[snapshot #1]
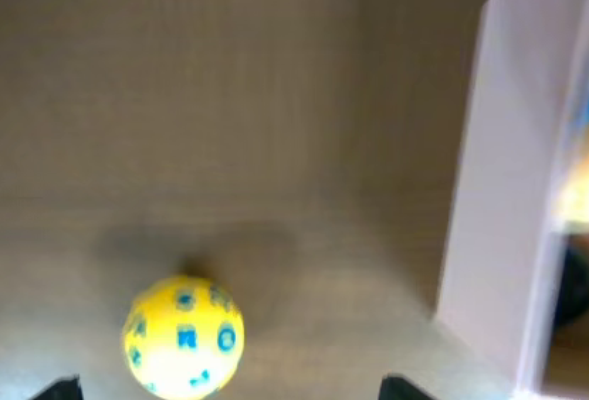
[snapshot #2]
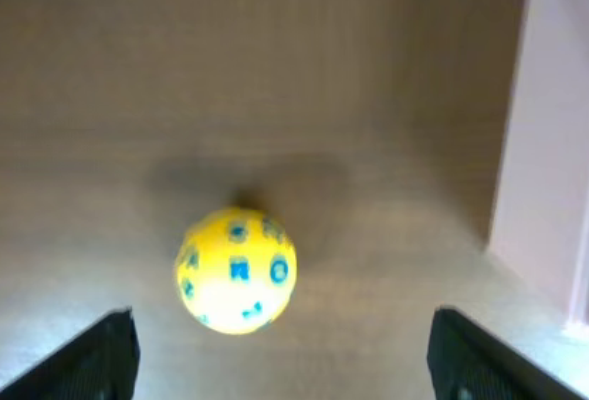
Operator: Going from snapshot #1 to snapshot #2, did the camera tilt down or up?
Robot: Down.
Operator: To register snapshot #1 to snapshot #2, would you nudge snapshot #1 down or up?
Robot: Up.
